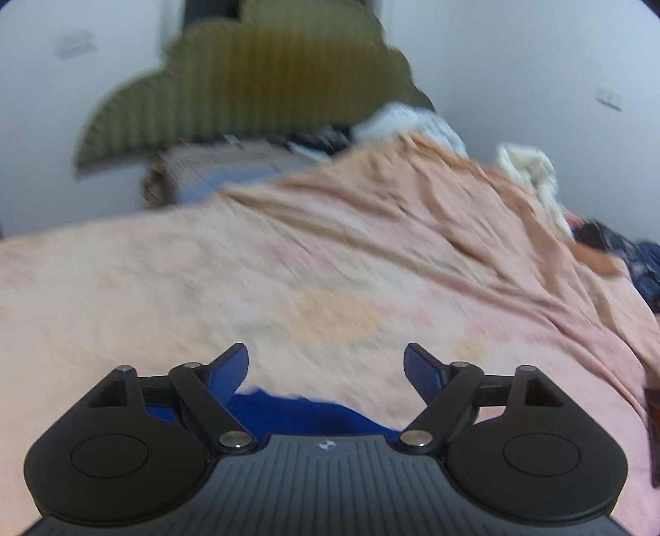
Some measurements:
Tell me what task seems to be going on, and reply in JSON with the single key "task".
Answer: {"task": "handling fabric items on a bed, possibly tidying or sorting laundry"}
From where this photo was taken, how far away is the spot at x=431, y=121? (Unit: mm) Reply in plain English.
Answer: Relative to the camera, the spot at x=431, y=121 sits at a depth of 755 mm.
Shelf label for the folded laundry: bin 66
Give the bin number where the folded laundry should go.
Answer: Bin 66
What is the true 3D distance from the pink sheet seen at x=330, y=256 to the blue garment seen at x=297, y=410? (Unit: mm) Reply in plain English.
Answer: In the real scene, the pink sheet seen at x=330, y=256 and the blue garment seen at x=297, y=410 are separated by 255 mm, point to point.
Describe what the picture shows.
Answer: A dark two-fingered gripper is in front of a bed with a rumpled pale pink and peach sheet, with piles of fabric and an olive scalloped headboard against white walls behind it.
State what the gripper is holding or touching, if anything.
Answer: Possibly a bright blue cloth
